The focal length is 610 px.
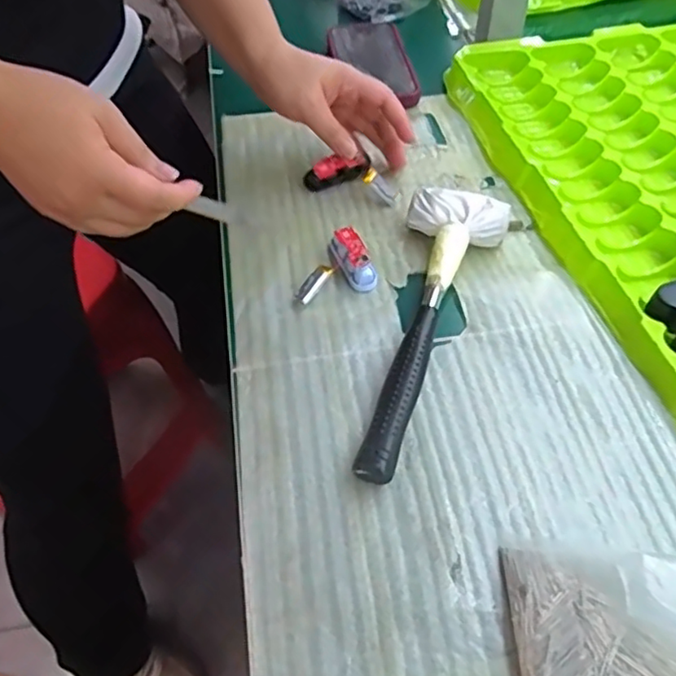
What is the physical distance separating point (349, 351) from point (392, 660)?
0.20 meters

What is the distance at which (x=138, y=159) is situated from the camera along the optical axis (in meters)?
0.38

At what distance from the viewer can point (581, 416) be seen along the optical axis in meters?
0.40

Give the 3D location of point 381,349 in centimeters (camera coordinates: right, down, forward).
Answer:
(3.1, 0.8, 43.4)

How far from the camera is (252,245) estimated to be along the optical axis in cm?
50.5

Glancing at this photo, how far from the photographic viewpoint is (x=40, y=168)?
34.2 centimetres

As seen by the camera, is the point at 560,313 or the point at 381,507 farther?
the point at 560,313

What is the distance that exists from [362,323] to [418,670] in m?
0.23

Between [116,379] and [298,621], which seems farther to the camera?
[116,379]

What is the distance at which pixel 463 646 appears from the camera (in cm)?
31.5

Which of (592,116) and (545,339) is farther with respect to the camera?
(592,116)

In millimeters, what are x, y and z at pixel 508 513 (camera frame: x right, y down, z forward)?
(100, 103, 357)

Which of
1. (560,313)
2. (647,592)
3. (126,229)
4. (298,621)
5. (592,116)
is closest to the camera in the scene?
(647,592)

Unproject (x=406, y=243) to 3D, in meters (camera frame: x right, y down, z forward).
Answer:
(0.056, -0.078, 0.499)

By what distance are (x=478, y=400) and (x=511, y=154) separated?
250 millimetres

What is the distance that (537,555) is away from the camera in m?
0.33

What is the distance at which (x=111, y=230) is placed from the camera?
39.4cm

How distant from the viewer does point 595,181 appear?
54.0cm

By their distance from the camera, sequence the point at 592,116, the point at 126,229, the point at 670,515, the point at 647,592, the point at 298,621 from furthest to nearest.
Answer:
1. the point at 592,116
2. the point at 126,229
3. the point at 670,515
4. the point at 298,621
5. the point at 647,592

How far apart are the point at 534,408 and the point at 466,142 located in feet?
0.97

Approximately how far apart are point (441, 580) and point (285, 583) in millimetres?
86

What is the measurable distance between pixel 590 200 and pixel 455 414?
0.25 meters

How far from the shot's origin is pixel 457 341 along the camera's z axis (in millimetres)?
441
